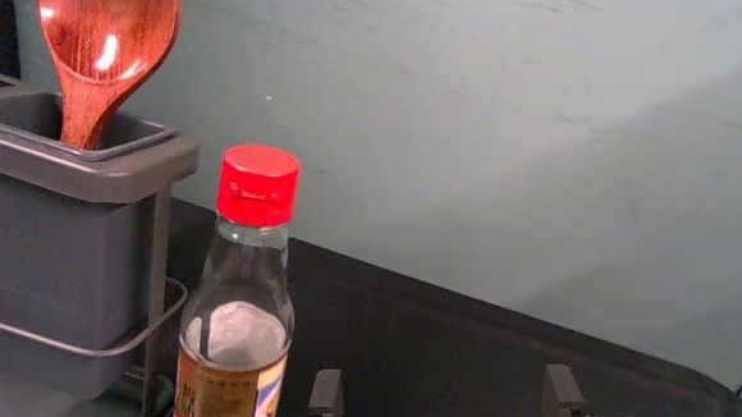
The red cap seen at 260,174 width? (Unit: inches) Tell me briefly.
To grasp the red cap seen at 260,174, the gripper must open about 1.1 in.
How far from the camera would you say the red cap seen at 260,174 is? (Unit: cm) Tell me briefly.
In camera coordinates, the red cap seen at 260,174 has a depth of 18.4 cm.
